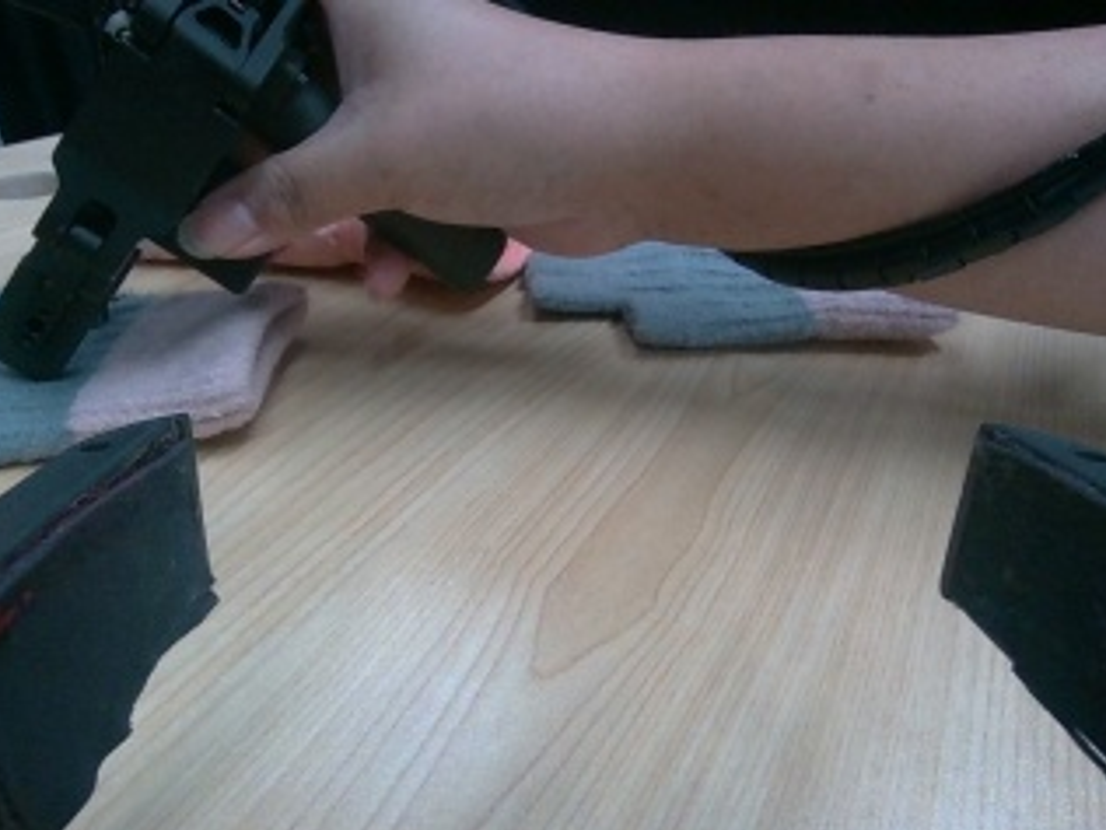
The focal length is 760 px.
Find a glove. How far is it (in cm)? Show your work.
Location: (691, 302)
Endpoints: (525, 280), (942, 329)
Size in pixels = √((942 − 525)² + (329 − 280)²) = 420 px
Actual size ≈ 15.3 cm
Distance from the camera = focal length × actual size ÷ size in pixels = 760 × 15.3 ÷ 420 = 27.7 cm
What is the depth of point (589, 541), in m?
0.19
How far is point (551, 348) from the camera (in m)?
0.27
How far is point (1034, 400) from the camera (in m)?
0.25
